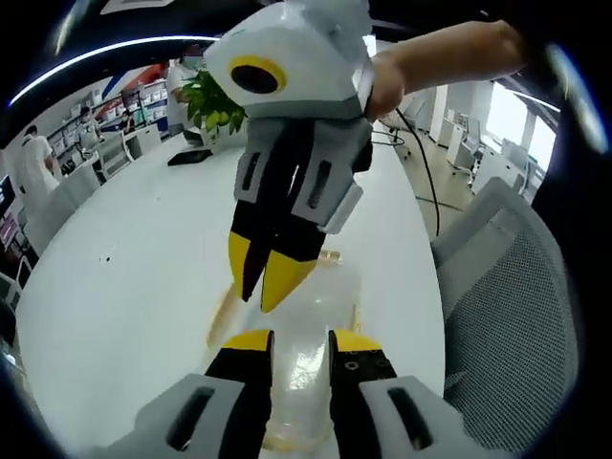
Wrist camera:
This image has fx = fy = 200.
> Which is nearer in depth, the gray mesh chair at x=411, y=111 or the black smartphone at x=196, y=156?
The black smartphone is nearer.
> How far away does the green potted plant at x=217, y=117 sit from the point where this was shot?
Looks like 49.9 cm.
